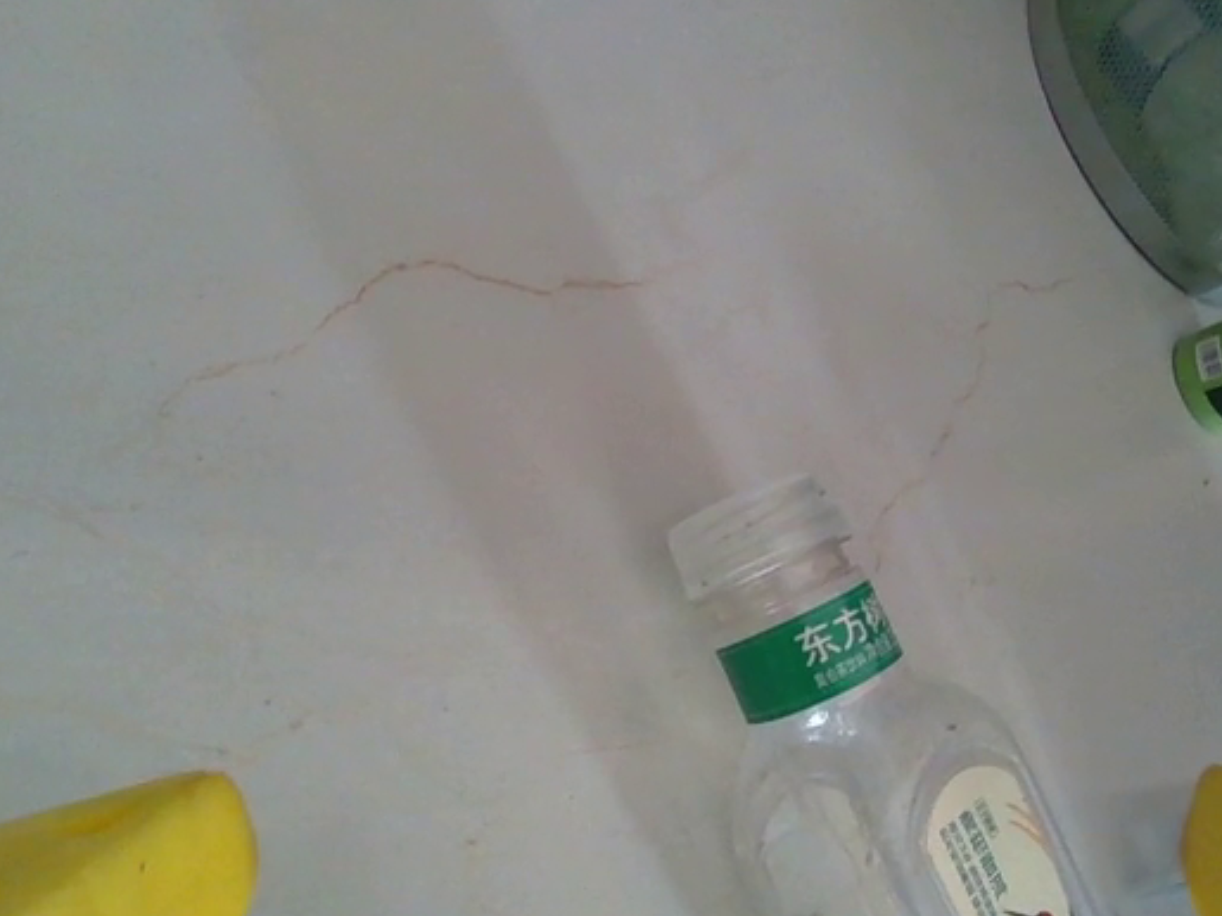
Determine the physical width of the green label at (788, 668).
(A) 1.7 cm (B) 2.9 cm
A
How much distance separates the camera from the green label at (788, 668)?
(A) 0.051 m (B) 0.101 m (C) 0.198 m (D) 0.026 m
C
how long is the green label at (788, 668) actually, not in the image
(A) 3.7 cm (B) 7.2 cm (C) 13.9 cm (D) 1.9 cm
A
